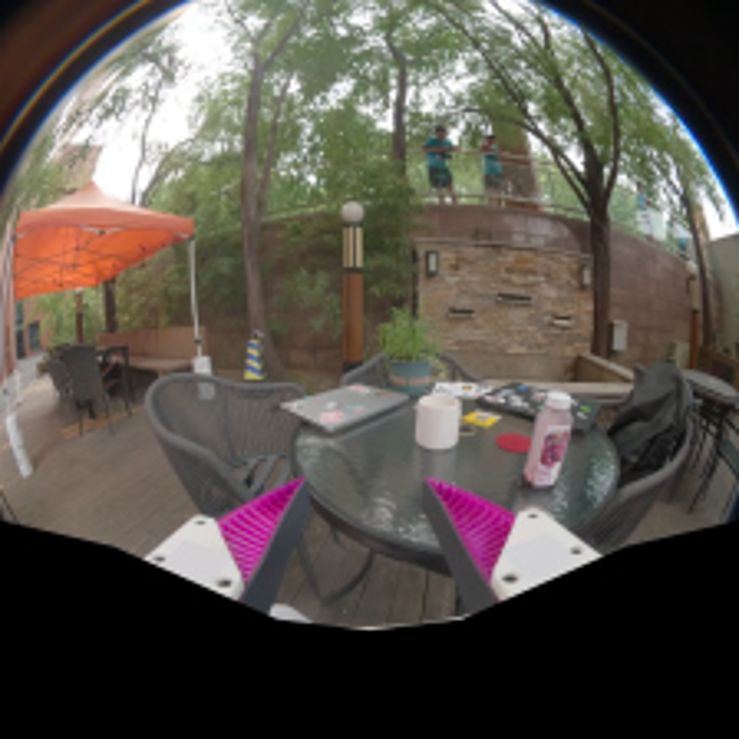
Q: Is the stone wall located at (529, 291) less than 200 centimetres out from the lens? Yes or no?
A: No
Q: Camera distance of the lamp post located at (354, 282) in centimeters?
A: 277 centimetres
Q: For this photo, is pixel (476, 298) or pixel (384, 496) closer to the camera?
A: Pixel (384, 496)
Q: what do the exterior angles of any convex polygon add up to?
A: they always add up to 360 degrees, taking one at each corner.
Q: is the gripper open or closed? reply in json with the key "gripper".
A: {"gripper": "open"}
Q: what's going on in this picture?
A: a gripper with pink-lined fingers is facing a round glass patio table with a mug, a bottle, a laptop and a potted plant on it, with trees, an orange canopy and a stone wall behind.
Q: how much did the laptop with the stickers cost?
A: can't tell from the photo
